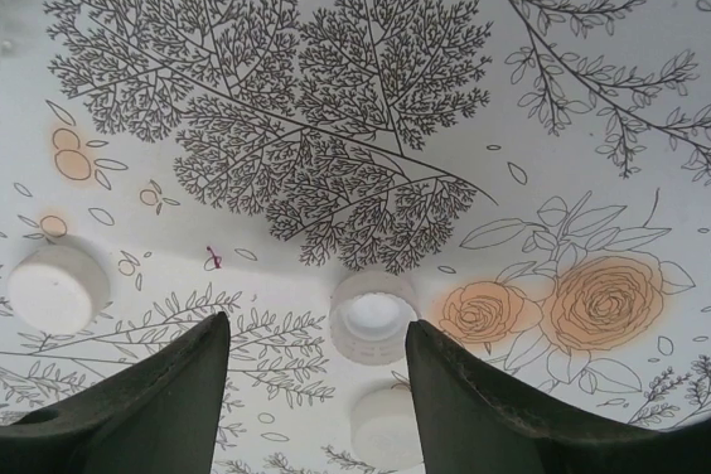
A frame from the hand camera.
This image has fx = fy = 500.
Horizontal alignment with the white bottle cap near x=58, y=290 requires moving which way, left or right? Left.
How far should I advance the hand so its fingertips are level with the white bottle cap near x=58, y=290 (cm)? Approx. 1.5 centimeters.
